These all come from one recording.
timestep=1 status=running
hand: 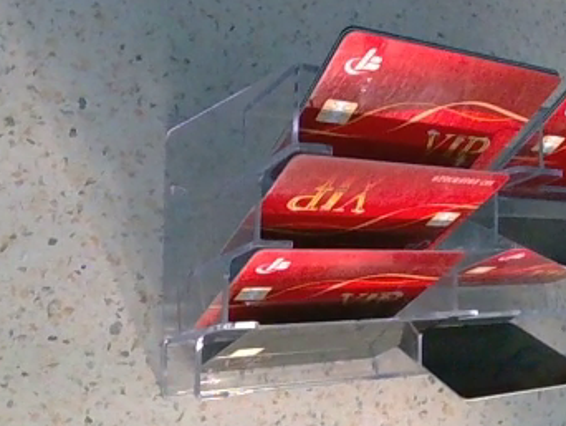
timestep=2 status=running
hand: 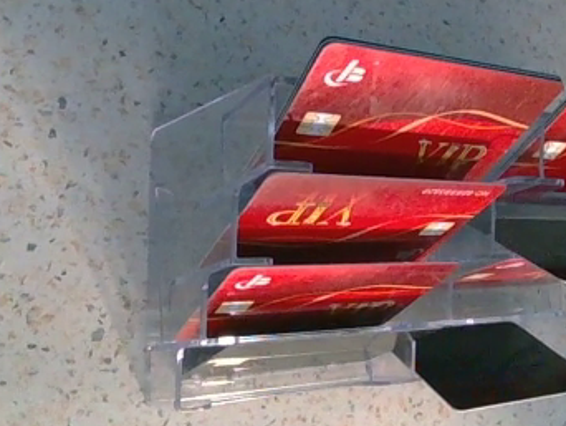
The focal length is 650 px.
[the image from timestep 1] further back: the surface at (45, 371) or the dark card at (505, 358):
the dark card at (505, 358)
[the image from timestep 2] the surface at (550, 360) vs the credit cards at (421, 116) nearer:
the credit cards at (421, 116)
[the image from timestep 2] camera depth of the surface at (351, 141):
0.18 m
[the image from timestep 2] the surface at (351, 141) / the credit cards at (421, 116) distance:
0.02 m
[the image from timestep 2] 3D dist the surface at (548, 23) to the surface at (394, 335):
0.20 m
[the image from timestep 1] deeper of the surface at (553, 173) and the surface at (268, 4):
the surface at (268, 4)
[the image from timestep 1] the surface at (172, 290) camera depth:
0.24 m
